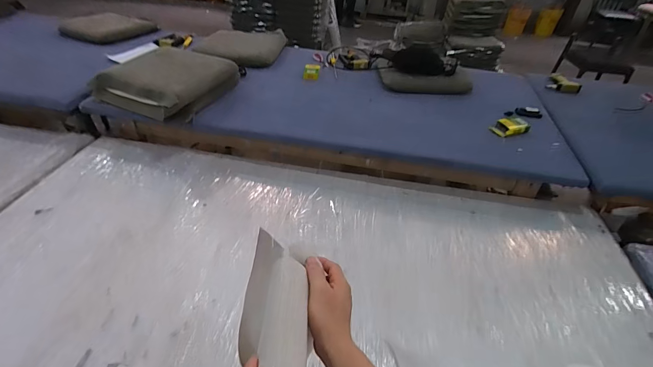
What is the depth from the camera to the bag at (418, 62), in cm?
170.2
